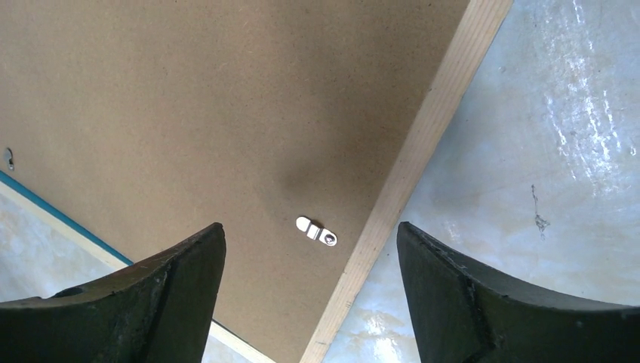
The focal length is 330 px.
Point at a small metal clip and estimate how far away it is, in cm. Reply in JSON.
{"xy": [316, 232], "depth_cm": 18.2}
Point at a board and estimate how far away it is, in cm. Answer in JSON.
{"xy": [198, 113], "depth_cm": 18.4}
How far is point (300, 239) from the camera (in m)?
0.188
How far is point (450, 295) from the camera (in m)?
0.092
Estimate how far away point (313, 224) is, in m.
0.182
